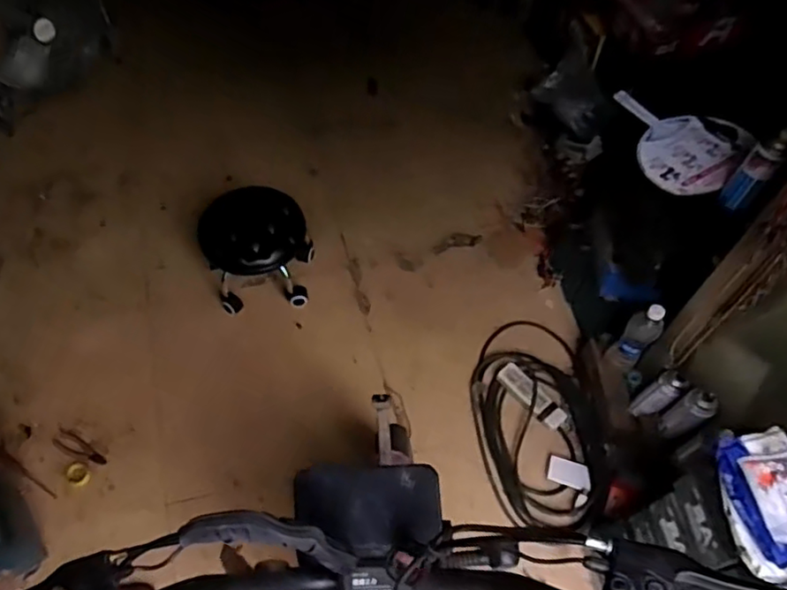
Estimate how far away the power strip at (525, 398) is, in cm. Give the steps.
Edge pixels: (503, 366), (568, 428)
Real size ≈ 22.8 cm
Size in pixels = √((568 − 503)² + (428 − 366)²) = 90 px
Focal length ≈ 620 px
Distance from the camera = focal length × real size / size in pixels = 620 × 22.8 / 90 = 157.1 cm
